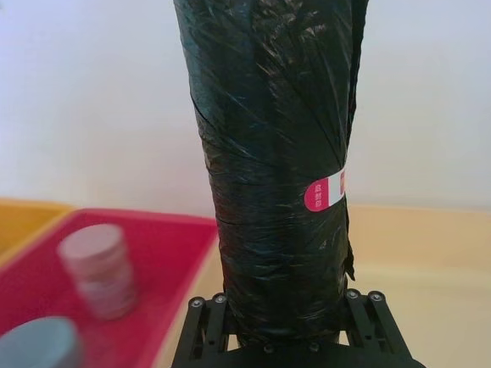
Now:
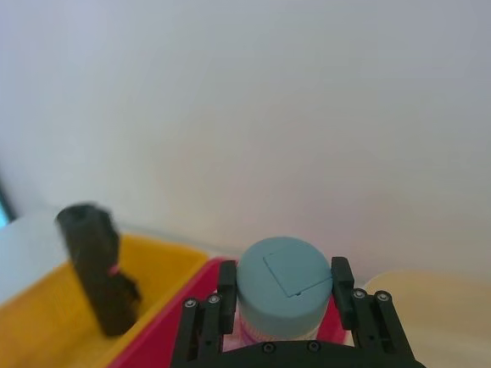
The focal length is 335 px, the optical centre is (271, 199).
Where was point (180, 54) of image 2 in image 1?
out of view
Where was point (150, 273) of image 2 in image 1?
[10, 236]
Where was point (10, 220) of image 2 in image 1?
out of view
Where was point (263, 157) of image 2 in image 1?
[133, 100]
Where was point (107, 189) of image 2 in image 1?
out of view
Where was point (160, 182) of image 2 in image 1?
[21, 138]
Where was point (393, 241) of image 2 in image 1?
hidden
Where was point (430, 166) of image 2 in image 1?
hidden
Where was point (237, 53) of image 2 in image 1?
out of view
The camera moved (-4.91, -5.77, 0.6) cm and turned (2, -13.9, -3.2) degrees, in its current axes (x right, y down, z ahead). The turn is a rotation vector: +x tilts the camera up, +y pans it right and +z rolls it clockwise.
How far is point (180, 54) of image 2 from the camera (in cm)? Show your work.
Match in image 1: out of view, so can't triangulate
Depth by eye: about 40.2 cm
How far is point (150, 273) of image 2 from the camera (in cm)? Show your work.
Match in image 1: (10, 236)
Lens distortion: small
Corrected for the turn = (10, 236) rotated by (-2, 13.9, 3.2) degrees = (119, 231)
Parallax in y = 231 - 273 = -42 px
Pixels from centre = 231 - 199 = 32 px
Depth = (focal length * move down - pixels from centre * move ahead) / parallax = (335 * (-5.77) - 32 * 0.6) / (-42) = (-1932.95 - 19.2) / (-42) = -1952.15 / (-42) = 46.5 cm
